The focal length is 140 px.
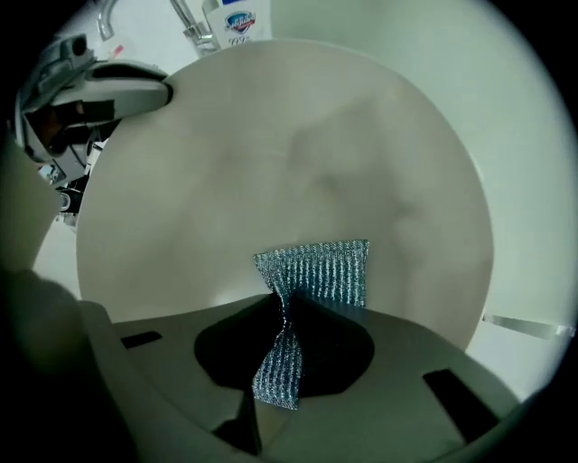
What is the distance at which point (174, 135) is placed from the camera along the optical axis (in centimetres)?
10.7

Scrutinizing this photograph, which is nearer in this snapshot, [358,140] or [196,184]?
[358,140]

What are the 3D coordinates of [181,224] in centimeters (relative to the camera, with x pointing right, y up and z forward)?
(-10.9, 0.4, 11.9)

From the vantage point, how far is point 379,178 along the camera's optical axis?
0.313ft

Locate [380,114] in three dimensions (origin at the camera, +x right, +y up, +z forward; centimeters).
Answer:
(7.8, 9.7, 8.2)

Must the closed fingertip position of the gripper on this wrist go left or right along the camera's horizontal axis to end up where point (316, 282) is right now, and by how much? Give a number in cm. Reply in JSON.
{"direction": "right", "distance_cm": 3.0}

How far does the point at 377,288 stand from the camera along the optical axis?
9.0 centimetres

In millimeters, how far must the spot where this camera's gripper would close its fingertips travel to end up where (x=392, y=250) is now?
96

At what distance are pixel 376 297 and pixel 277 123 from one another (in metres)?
0.173

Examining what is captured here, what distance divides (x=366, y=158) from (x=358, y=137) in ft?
0.061

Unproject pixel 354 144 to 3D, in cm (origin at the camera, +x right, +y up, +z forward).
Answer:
(5.6, 7.1, 9.8)

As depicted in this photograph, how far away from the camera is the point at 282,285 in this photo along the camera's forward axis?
11.1 centimetres

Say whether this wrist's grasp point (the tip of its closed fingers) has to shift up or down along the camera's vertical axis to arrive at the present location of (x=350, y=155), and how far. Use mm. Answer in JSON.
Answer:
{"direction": "up", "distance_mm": 116}

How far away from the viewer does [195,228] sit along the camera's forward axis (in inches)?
4.70

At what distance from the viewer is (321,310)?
7.2 centimetres

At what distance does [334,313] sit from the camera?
65 millimetres

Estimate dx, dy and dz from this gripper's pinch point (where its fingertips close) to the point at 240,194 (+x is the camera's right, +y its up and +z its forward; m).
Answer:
(-0.037, 0.085, 0.015)

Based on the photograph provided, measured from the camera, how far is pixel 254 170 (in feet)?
0.396

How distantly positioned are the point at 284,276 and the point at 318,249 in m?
0.036

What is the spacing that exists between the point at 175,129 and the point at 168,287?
17.0cm

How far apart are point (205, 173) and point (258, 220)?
75mm

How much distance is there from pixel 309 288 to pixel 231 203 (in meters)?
0.103

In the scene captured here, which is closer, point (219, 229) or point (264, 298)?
point (264, 298)

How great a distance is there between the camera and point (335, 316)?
0.062 meters
